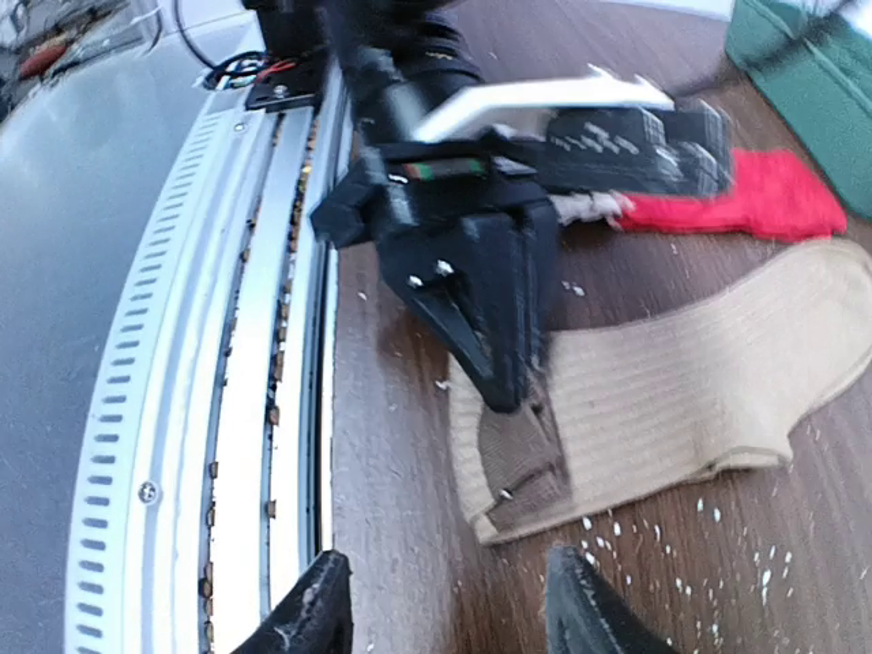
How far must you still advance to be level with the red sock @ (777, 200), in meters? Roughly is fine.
About 0.20 m
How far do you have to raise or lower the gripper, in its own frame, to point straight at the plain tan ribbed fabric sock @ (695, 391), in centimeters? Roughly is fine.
2 cm down
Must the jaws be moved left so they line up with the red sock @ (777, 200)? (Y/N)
N
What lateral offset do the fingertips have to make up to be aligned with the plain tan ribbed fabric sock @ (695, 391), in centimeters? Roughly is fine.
12 cm to the right
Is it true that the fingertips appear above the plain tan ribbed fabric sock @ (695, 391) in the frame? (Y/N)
N
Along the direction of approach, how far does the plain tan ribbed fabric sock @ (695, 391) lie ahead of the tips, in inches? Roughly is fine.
About 4 in
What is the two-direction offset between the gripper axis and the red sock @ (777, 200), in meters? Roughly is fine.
0.23 m to the right, 0.06 m up
